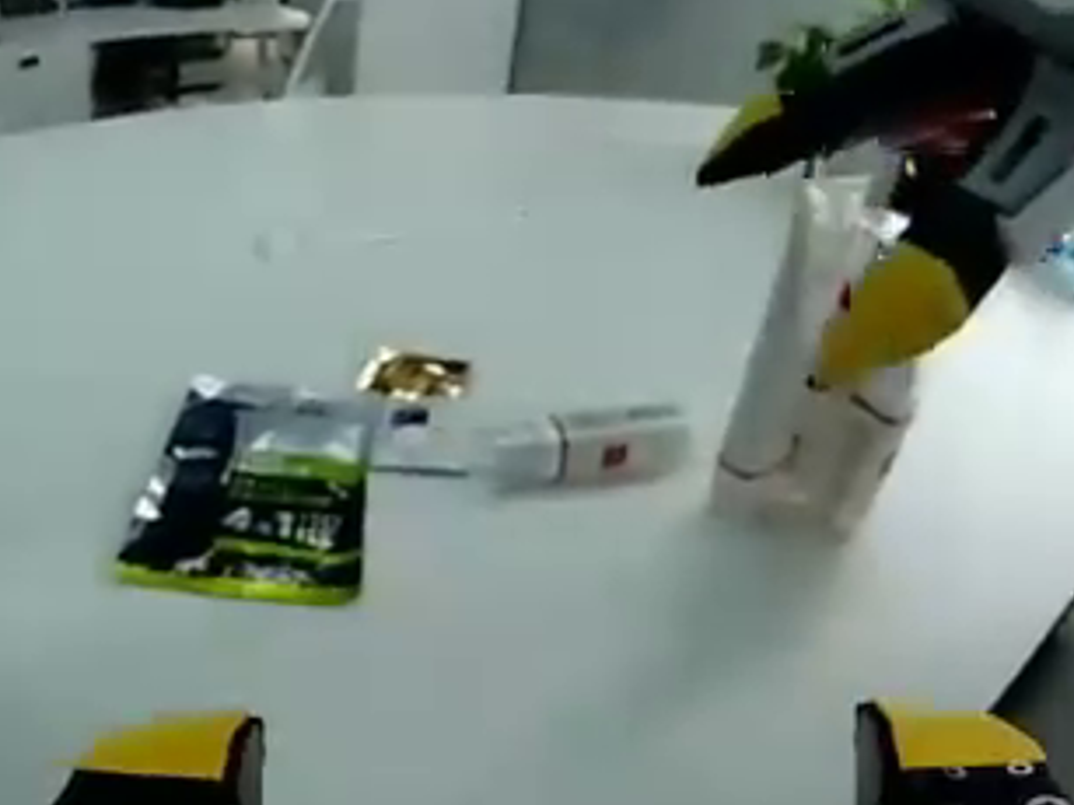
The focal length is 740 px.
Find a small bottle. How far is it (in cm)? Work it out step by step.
Pixel: (638, 442)
Endpoints: (488, 457), (686, 438)
Span in the image = √((686 − 488)² + (457 − 438)²) = 199 px
Real span ≈ 11.2 cm
Depth = focal length × real span ÷ span in the image = 740 × 11.2 ÷ 199 = 41.6 cm
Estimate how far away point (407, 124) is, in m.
1.028
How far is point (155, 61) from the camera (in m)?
2.944
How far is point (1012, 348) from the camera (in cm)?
67.2
